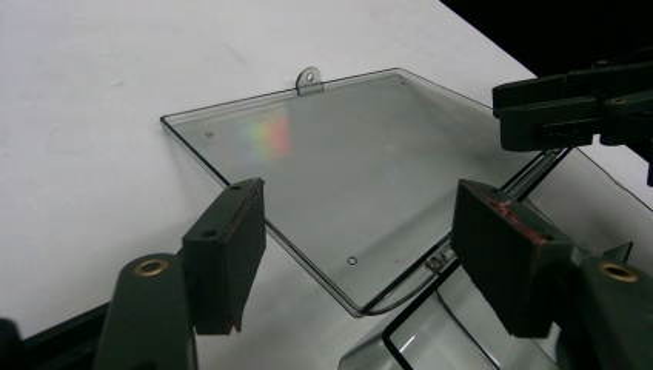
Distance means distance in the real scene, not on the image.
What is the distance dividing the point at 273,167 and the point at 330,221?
38 mm

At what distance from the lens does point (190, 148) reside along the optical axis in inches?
5.87

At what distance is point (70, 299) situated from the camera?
0.335 ft

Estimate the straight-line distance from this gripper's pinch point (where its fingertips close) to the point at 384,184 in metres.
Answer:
0.072

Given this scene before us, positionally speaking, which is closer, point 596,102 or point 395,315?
point 395,315

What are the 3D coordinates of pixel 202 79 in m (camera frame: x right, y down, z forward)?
(-0.067, -0.057, 0.180)

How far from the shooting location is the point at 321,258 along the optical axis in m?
0.142

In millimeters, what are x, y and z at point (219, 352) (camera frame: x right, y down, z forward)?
(-35, 54, 108)

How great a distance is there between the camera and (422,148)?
215 millimetres

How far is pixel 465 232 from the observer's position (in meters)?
0.087

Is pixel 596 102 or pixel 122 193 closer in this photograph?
pixel 122 193

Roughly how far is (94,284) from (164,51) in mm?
131

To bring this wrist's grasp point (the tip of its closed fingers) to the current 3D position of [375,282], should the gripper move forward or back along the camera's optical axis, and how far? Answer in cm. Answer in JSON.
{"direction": "forward", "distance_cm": 3.0}

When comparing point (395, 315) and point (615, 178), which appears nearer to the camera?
point (395, 315)

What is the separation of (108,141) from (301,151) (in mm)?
86

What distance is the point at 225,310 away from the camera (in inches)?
2.63

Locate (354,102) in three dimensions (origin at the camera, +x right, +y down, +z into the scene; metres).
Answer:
(0.018, -0.054, 0.218)

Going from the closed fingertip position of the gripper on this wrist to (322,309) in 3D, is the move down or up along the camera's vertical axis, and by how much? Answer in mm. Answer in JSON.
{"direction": "down", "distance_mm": 41}

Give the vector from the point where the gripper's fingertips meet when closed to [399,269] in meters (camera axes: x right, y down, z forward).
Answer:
(0.024, 0.031, 0.039)

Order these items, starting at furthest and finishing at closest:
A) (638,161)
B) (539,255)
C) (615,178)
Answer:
(638,161)
(615,178)
(539,255)

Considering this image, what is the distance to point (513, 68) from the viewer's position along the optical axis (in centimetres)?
37.0

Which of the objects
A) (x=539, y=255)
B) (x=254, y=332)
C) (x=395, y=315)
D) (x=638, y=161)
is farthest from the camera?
(x=638, y=161)

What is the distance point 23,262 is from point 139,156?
5.4 cm

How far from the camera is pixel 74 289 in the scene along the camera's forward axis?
0.104 meters

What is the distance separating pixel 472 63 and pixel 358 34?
131 mm

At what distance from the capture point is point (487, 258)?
0.255ft

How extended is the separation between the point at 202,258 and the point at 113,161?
96 mm
